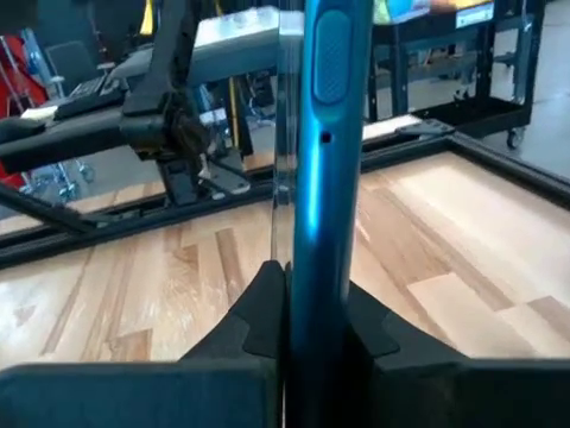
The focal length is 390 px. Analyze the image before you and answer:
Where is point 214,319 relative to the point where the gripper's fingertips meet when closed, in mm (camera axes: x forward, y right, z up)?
(229, -67, -74)

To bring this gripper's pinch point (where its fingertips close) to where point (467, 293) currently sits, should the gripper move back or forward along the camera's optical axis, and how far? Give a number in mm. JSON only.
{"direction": "forward", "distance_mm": 208}

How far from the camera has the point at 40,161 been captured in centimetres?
74.5

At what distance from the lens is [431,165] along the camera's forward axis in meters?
0.524

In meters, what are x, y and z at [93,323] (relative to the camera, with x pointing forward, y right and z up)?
(0.360, -0.184, -0.106)

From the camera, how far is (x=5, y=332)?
37.2 cm

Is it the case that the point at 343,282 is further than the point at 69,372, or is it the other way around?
the point at 343,282

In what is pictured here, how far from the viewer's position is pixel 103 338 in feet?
1.117

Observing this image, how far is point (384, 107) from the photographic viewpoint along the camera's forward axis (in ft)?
8.305

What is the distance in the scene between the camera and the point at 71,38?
11.530ft

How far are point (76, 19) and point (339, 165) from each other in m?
4.330

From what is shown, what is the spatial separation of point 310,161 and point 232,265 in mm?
353

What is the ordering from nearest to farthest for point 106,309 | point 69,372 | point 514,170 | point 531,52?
1. point 69,372
2. point 106,309
3. point 514,170
4. point 531,52

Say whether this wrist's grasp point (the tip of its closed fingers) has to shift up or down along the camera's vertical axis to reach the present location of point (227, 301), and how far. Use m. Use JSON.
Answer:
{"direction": "down", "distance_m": 0.062}

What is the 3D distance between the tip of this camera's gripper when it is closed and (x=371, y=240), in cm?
30.3

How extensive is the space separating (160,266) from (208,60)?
469 millimetres

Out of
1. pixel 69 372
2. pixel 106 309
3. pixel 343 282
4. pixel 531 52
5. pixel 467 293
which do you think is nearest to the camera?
pixel 69 372

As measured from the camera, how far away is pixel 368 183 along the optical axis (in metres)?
0.507

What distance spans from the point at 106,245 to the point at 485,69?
2.663 meters

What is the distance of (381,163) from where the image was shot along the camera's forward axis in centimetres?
54.2

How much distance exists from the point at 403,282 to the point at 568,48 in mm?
4775

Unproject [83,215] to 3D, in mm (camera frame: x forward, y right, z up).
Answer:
(488, -262, -2)

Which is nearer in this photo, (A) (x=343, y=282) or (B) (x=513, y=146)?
(A) (x=343, y=282)

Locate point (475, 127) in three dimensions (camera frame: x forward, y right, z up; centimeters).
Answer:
(225.0, 108.1, 49.0)

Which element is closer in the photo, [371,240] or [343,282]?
[343,282]

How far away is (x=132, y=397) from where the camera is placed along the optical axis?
3.4 cm
